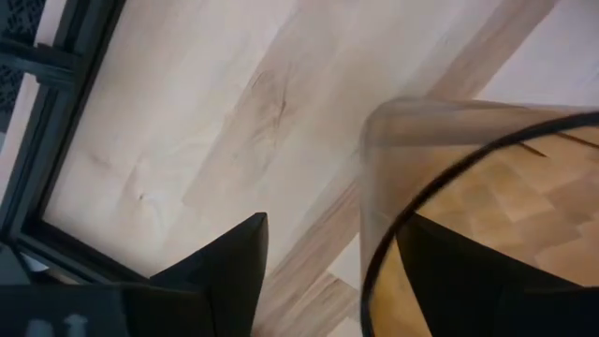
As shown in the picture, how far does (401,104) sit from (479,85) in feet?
0.167

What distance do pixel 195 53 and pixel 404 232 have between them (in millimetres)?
182

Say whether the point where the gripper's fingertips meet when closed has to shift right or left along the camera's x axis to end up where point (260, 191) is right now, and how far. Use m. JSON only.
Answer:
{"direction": "left", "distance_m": 0.042}

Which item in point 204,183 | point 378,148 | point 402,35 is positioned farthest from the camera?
point 204,183

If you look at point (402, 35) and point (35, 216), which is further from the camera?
point (35, 216)

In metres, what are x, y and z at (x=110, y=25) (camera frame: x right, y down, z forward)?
(-0.126, -0.096, 0.198)

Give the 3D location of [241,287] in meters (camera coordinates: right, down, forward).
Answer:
(-0.015, 0.029, 0.076)

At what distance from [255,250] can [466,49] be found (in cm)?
18.6

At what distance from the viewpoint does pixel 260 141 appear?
221 millimetres

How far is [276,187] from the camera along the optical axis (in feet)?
0.757

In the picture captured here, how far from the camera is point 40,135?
0.222 metres

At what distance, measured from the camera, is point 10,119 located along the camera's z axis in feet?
0.734

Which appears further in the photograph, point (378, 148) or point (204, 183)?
point (204, 183)

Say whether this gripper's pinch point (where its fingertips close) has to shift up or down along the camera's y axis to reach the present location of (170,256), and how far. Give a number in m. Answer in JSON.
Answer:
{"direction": "down", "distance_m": 0.055}

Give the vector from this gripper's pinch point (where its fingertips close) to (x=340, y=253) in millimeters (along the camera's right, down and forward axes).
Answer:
(20, 46, 133)

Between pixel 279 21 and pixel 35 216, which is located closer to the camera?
pixel 279 21

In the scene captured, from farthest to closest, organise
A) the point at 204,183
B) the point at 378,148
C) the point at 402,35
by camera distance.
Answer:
1. the point at 204,183
2. the point at 378,148
3. the point at 402,35

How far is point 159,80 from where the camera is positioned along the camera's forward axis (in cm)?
21.3

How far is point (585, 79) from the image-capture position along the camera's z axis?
0.190 meters

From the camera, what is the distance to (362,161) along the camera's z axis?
0.719 ft

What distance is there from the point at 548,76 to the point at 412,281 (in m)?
0.185

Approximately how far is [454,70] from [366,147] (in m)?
0.075

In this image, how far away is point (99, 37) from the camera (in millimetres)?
198

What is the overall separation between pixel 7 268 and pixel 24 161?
0.100m

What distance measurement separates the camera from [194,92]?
215 millimetres

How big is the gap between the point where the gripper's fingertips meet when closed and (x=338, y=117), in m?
0.117

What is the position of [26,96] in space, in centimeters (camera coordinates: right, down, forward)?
(-19.6, -5.3, 21.3)
